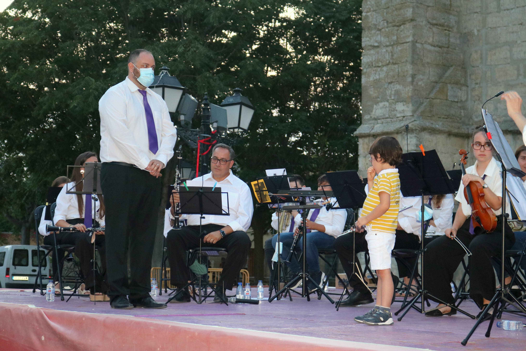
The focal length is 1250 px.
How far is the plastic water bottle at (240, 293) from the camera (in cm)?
1397.7
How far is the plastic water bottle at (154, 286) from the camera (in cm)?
1652.0
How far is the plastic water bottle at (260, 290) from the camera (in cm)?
1420.3
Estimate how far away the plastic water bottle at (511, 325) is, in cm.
907.1
